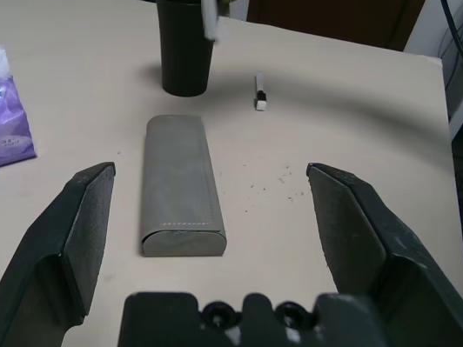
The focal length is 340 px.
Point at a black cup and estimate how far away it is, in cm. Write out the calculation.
Position in the image: (185, 49)
Endpoints: (161, 44), (211, 40)
Apparent size = √((211 − 161)² + (44 − 40)²) = 50 px
Actual size ≈ 5.9 cm
Depth = focal length × actual size ÷ apparent size = 340 × 5.9 ÷ 50 = 40.1 cm
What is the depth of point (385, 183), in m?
0.319
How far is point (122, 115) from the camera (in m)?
0.397
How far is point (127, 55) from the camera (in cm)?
55.5
